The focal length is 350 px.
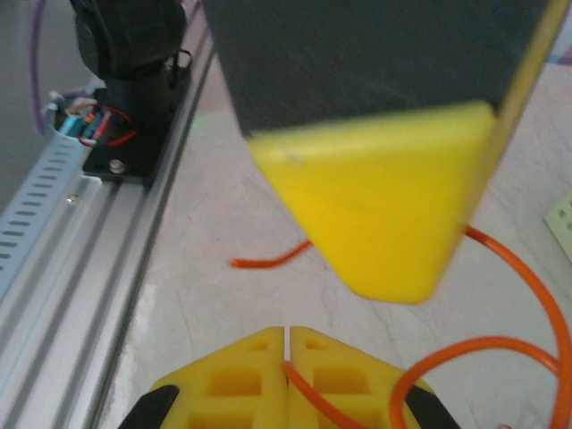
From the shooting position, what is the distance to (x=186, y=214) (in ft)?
1.069

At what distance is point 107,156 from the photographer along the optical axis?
344 millimetres

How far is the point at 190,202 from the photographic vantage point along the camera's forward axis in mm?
335

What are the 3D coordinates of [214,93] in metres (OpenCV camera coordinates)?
(-0.086, -0.155, 0.442)

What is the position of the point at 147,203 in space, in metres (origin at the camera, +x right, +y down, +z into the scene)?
(-0.126, -0.012, 0.330)

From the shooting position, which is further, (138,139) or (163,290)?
(138,139)

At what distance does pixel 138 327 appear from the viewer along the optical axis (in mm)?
261

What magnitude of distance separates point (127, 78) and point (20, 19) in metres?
0.324

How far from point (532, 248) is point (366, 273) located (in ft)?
1.193

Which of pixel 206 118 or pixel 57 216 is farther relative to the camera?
pixel 206 118

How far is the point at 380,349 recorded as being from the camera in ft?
0.882

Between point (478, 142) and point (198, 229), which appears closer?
point (478, 142)

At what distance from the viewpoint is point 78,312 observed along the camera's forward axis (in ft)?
0.861

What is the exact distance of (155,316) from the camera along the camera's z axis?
267mm

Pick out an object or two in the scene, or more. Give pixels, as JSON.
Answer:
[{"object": "orange cable", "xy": [304, 384]}]

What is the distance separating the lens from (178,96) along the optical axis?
0.419 metres

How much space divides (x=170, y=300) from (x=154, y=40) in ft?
0.723
